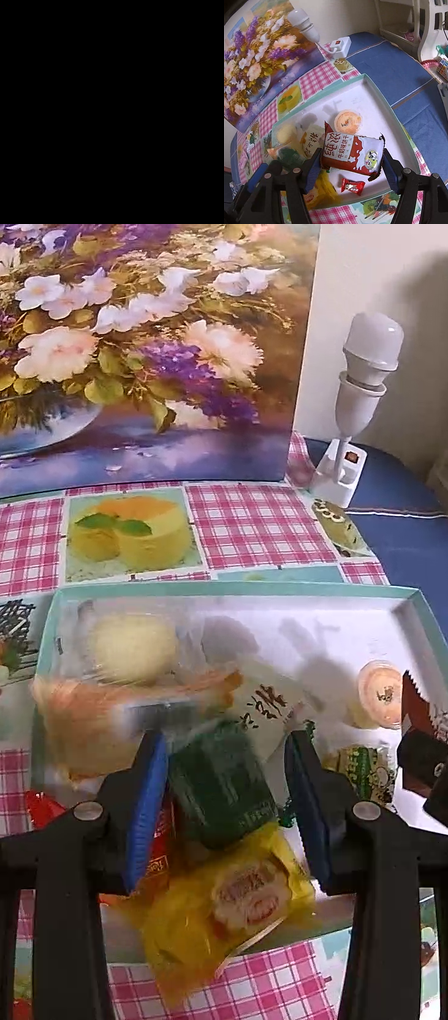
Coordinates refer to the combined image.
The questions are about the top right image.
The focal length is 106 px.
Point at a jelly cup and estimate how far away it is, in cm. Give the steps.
Position in the image: (348, 121)
Edges: (334, 119), (361, 124)
Size in pixels = √((361 - 334)² + (124 - 119)²) = 27 px
Physical size ≈ 4.9 cm
Distance from the camera = focal length × physical size / size in pixels = 106 × 4.9 / 27 = 19.2 cm
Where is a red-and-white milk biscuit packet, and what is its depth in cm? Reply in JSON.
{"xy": [352, 151], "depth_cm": 10.8}
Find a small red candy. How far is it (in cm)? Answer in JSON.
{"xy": [352, 186], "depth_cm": 16.5}
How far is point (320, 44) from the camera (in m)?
0.213
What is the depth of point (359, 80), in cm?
23.7
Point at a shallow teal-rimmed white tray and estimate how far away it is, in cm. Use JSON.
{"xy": [376, 89], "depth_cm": 21.0}
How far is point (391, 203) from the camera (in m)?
0.145
